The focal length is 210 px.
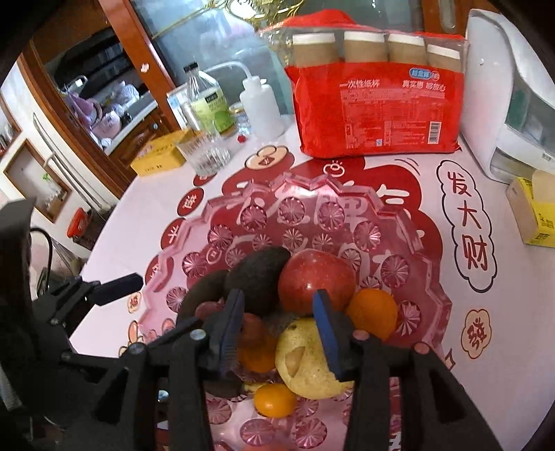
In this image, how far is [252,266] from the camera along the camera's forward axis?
7.50 inches

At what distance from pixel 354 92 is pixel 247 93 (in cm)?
19.7

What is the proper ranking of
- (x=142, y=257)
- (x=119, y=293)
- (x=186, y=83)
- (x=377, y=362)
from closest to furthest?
(x=377, y=362), (x=119, y=293), (x=142, y=257), (x=186, y=83)

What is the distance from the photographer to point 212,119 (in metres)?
0.383

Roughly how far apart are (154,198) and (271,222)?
12.32 inches

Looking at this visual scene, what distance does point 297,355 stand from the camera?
0.452 feet

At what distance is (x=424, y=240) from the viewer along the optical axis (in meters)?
0.210

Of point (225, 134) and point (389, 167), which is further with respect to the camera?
point (225, 134)

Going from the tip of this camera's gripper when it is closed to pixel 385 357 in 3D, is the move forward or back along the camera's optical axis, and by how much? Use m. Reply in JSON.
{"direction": "back", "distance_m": 0.068}

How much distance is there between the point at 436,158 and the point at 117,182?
138.9 centimetres

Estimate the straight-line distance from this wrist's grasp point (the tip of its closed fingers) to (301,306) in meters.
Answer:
0.041

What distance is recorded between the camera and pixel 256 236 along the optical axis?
0.238 metres

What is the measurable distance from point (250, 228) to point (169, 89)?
1.632ft

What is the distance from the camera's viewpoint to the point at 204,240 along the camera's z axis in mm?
226

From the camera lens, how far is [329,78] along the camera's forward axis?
20.0 cm

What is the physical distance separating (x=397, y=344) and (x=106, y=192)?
5.020ft

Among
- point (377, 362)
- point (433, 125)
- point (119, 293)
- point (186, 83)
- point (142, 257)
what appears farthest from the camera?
point (186, 83)

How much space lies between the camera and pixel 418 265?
0.143m

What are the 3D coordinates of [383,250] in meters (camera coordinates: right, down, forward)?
(0.094, 0.011, 0.174)

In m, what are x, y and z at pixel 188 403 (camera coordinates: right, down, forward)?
(-0.026, 0.048, 0.044)

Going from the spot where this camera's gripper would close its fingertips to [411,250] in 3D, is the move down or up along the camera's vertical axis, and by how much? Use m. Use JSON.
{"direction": "up", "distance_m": 0.027}

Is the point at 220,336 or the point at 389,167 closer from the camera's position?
the point at 220,336

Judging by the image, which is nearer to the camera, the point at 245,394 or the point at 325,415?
the point at 325,415

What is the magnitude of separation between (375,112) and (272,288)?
25.9 cm

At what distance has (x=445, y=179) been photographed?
23.9 cm

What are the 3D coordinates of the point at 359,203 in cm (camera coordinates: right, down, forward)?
(7.6, -3.3, 18.6)

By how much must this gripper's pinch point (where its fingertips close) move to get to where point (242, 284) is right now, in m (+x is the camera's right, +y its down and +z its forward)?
(-0.033, 0.004, 0.056)
